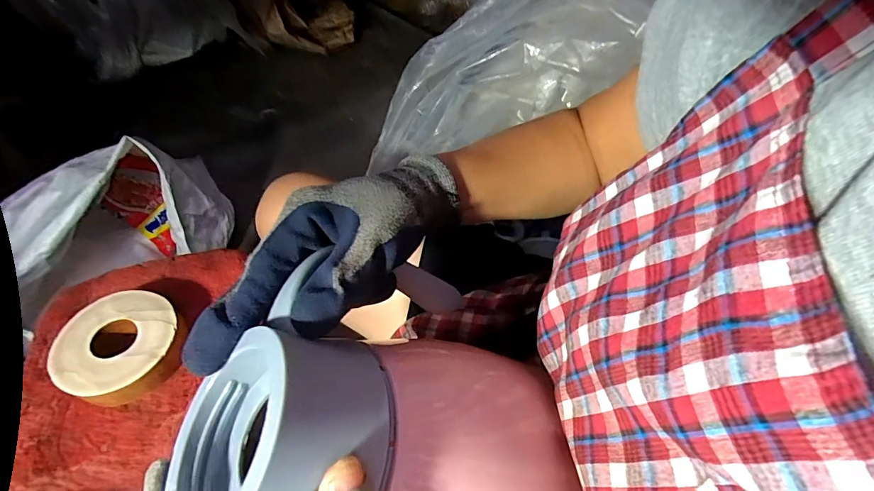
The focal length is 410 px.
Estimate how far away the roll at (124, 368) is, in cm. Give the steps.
Opposite edges: (50, 346), (182, 346)
True size ~ 12.0 cm
Size in pixels = 182 - 50 = 132 px
Distance from the camera = focal length * true size / size in pixels = 410 * 12.0 / 132 = 37.3 cm
